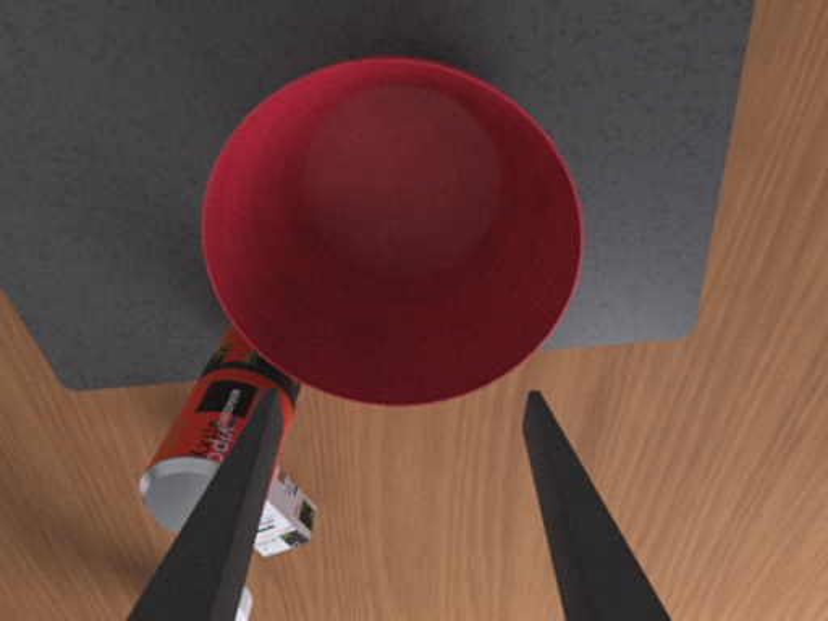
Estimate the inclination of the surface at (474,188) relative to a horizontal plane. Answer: 0°
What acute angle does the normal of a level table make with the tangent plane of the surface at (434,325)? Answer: 16°
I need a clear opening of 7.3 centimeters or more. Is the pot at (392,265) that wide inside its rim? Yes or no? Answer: Yes
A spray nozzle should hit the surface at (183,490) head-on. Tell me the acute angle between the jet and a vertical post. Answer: 0°
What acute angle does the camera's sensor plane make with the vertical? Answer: 58°
